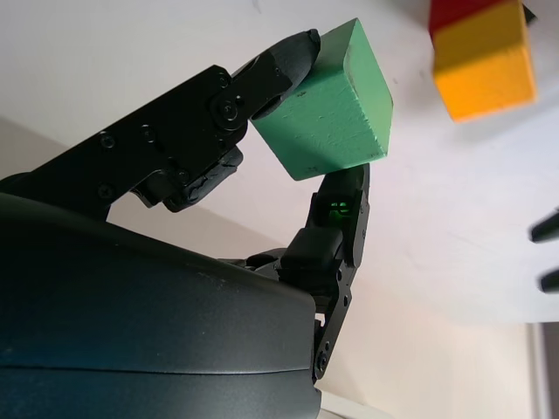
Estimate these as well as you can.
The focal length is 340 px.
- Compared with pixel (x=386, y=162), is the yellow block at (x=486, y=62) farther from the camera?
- No.
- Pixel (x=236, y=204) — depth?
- 612 mm.
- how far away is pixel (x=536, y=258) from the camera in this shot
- 492 mm.
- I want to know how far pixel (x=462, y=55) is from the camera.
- 205 mm.
